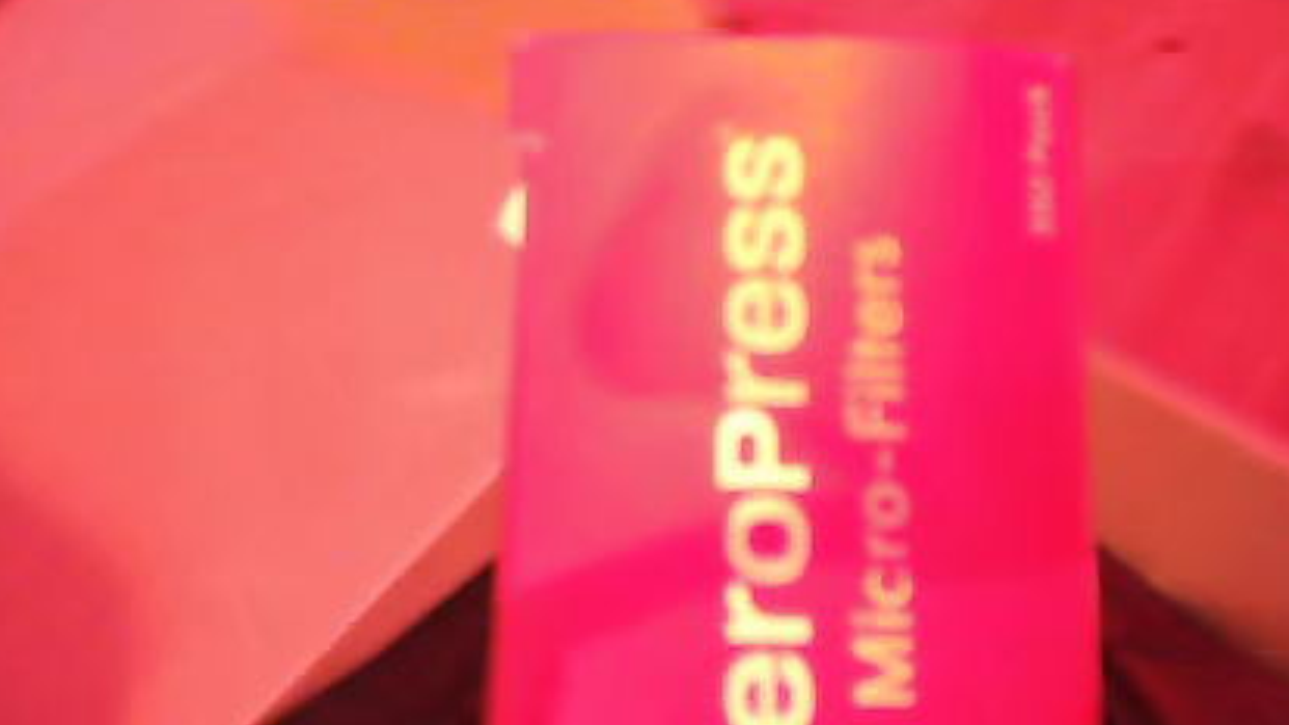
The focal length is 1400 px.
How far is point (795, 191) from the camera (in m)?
0.09
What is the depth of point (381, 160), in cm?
38.8
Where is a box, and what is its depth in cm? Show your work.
Position in the image: (795, 714)
Edges: (505, 493), (1088, 493)
Size in pixels = 1088 - 505 = 583 px
Real size ≈ 3.5 cm
Depth = focal length × real size / size in pixels = 1400 × 3.5 / 583 = 8.4 cm
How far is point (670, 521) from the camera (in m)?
0.08
